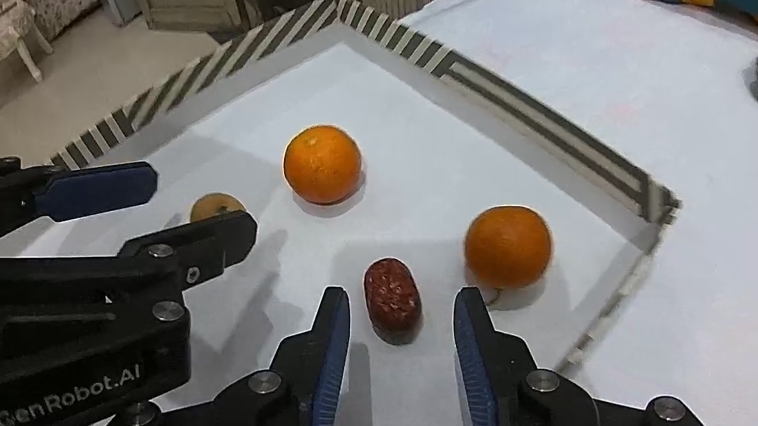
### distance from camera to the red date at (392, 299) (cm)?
roughly 14.3 cm

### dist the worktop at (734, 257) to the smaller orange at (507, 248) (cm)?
roughly 12.8 cm

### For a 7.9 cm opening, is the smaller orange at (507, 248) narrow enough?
yes

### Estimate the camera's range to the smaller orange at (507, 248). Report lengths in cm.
roughly 13.7 cm

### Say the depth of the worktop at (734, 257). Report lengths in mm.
roughly 155 mm

